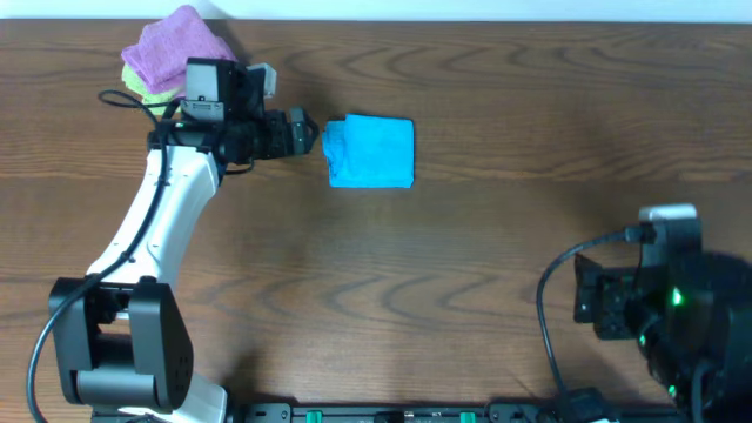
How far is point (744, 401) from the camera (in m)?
0.388
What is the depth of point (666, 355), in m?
0.430
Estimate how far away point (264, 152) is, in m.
0.745
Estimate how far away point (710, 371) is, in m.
0.376
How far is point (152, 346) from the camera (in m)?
0.431
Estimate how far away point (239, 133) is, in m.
0.680
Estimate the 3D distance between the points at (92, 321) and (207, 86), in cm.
28.9
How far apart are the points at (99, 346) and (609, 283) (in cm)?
45.5
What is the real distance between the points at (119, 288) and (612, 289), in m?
0.432
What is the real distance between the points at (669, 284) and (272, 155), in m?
0.518
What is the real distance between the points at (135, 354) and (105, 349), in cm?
4.3
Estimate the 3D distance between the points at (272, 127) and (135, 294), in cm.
36.0
